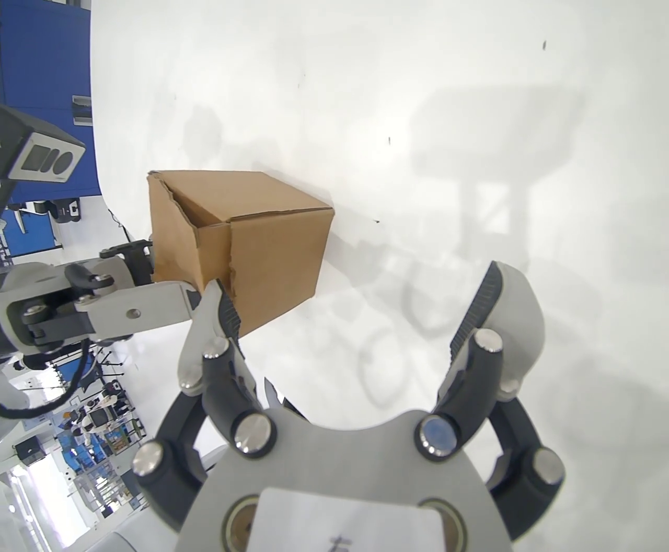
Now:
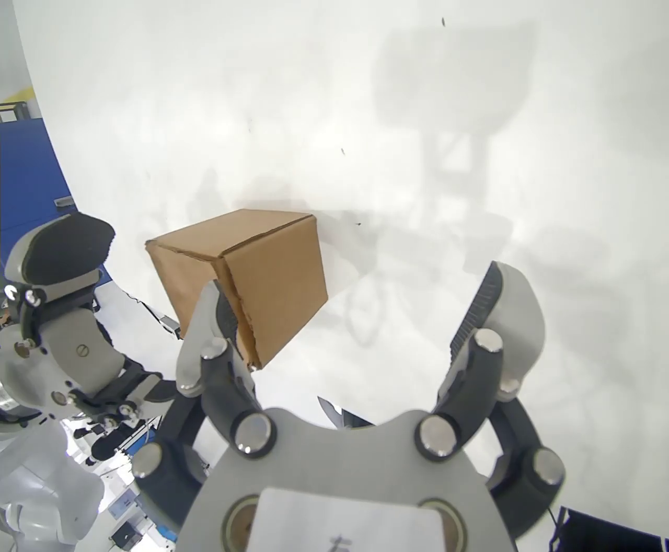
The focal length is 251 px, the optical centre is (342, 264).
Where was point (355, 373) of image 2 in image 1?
[316, 372]
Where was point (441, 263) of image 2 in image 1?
[443, 295]
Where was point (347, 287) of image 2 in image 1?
[339, 285]
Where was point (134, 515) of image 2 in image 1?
[44, 432]
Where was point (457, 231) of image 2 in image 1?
[471, 269]
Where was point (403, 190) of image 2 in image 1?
[434, 209]
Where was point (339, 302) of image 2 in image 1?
[326, 298]
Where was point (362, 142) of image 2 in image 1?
[411, 147]
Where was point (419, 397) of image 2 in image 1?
[371, 416]
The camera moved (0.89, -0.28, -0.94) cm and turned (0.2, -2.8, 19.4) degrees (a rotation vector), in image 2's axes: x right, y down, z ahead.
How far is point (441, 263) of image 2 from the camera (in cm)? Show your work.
In image 1: (443, 295)
Lens distortion: small
Without the rotation = (443, 295) rotated by (-0.2, 2.8, -19.4) degrees = (462, 258)
Disparity in x = 462 - 441 = 21 px
Pixels from centre = 462 - 342 = 120 px
Depth = (focal length × move right - pixels from centre × move ahead) / disparity = (251 × 0.89 - 120 × (-0.94)) / 21 = (223.39 - (-112.8)) / 21 = 336.19 / 21 = 16.0 cm
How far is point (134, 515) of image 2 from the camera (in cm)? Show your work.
In image 1: (44, 432)
Lens distortion: too large to triangulate
Estimated depth ≈ 340.2 cm
